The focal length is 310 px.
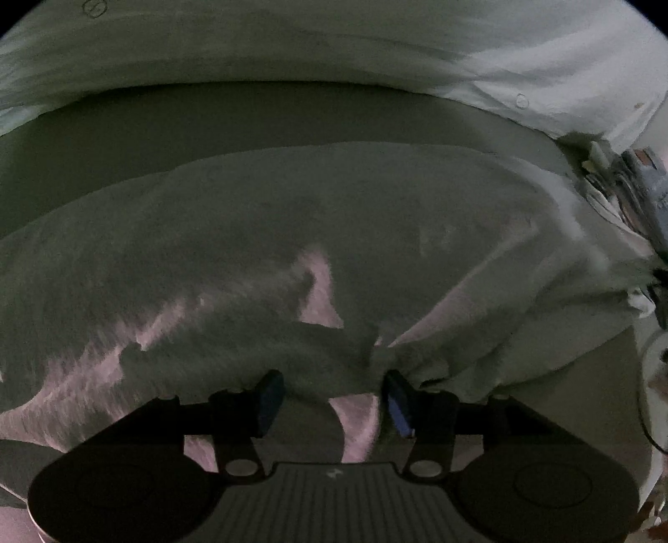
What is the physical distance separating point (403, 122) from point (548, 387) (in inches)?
13.06

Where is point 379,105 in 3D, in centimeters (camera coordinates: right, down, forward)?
(4.9, -23.7, 34.0)

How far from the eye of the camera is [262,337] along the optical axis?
0.157m

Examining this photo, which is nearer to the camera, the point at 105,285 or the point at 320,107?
the point at 105,285

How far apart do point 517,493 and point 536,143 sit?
58.8 centimetres

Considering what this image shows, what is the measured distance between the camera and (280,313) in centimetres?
16.3

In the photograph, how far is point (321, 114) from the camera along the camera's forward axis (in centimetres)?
30.3

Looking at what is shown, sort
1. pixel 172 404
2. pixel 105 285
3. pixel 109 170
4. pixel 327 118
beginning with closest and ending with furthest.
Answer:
pixel 172 404 < pixel 105 285 < pixel 109 170 < pixel 327 118

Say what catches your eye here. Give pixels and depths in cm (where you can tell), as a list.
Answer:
- white buttoned shirt (543, 63): 29.9 cm
- pale garment (292, 234)

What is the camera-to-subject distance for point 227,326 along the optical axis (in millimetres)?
155

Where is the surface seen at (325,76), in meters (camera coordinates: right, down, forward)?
(-0.019, -0.271, 0.321)

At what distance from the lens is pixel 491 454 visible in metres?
0.058

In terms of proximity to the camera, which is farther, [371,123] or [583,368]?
[371,123]

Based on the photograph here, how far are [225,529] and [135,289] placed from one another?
171 mm

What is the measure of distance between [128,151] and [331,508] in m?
0.322

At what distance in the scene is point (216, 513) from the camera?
0.138ft

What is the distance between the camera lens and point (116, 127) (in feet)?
0.771

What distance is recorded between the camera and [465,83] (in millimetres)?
356
